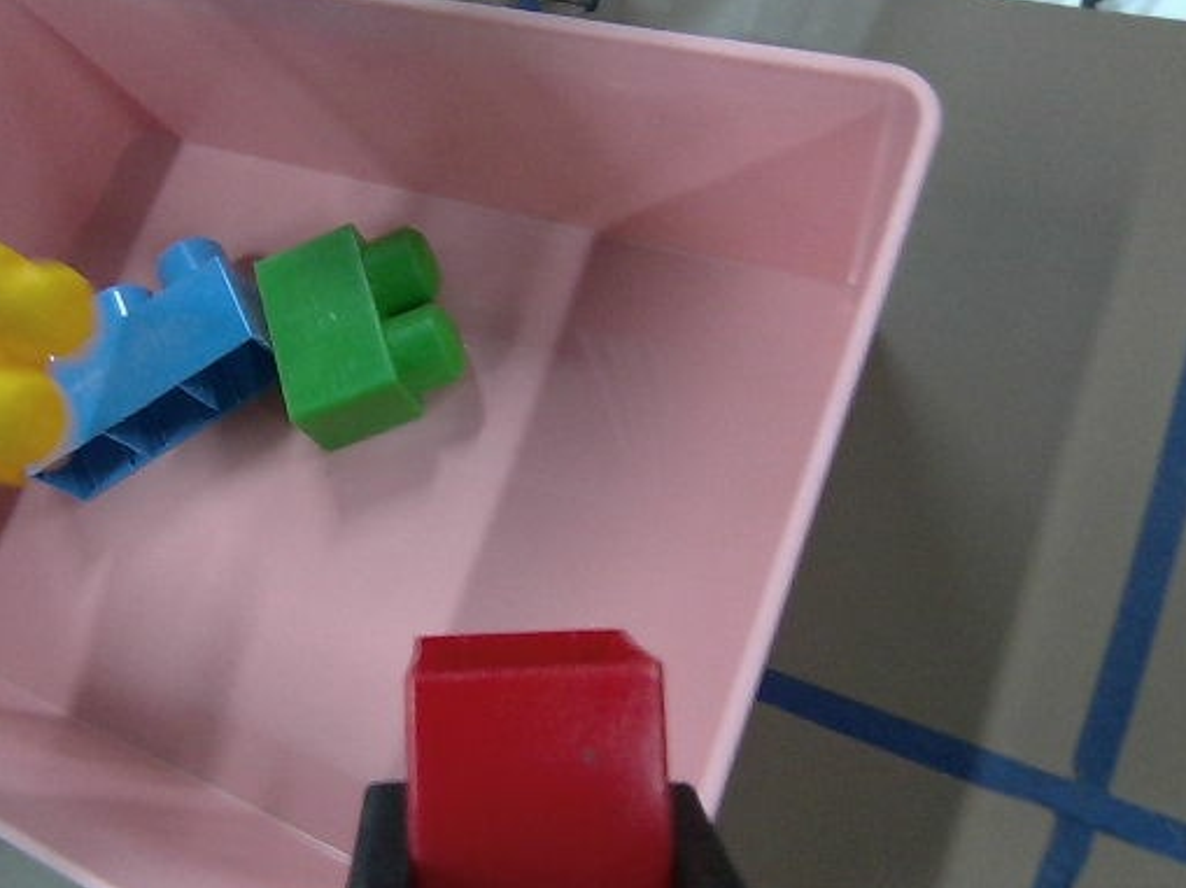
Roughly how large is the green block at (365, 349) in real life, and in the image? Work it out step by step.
Actual size ≈ 6.8 cm
Edges: (329, 234), (390, 427)
Size in the image = √((390 - 329)² + (427 - 234)²) = 202 px
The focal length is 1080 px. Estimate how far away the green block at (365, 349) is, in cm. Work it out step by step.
Depth = focal length · actual size / size in the image = 1080 · 6.8 / 202 = 36.4 cm
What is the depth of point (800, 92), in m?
0.268
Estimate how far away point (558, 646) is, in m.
0.143
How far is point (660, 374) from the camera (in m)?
0.353
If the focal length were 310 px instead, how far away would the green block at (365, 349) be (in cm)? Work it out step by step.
Depth = focal length · actual size / size in the image = 310 · 6.8 / 202 = 10.4 cm
